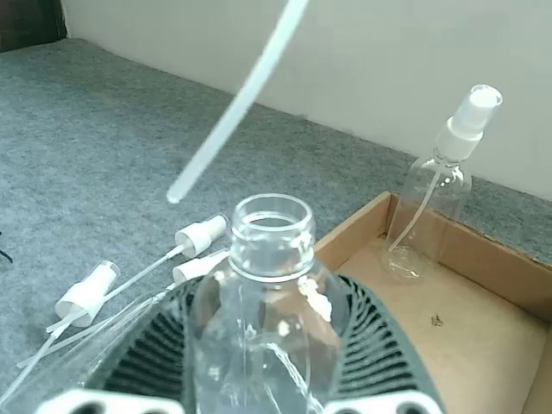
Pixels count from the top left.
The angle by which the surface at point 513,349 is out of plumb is 89°.
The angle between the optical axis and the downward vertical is 52°.
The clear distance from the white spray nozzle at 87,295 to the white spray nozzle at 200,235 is 1.7 in.
